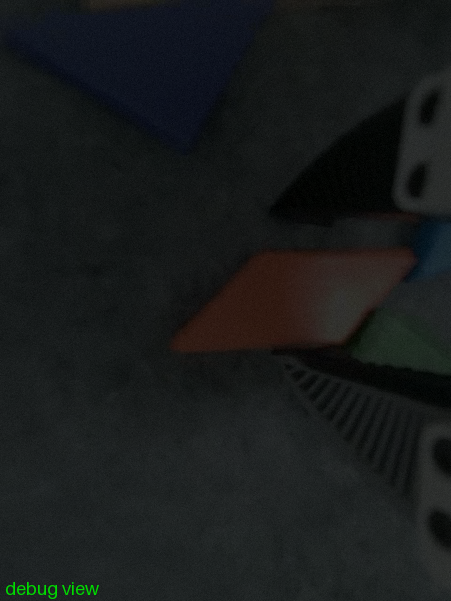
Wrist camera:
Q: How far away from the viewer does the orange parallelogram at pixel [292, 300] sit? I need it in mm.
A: approx. 108 mm
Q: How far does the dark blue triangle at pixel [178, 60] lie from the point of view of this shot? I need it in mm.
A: approx. 99 mm
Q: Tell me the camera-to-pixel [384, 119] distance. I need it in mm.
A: approx. 82 mm
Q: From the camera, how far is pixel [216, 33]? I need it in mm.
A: approx. 102 mm
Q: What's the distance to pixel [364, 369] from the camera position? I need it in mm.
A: approx. 98 mm
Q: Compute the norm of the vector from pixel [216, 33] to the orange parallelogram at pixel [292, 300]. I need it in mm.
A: approx. 66 mm
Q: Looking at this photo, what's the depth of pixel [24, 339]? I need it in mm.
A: approx. 96 mm
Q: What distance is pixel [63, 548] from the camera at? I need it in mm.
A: approx. 101 mm
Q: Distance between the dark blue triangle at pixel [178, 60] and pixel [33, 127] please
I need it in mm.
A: approx. 36 mm
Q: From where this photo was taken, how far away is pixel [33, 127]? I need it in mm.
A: approx. 96 mm
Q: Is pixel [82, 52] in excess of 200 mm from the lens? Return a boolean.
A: false
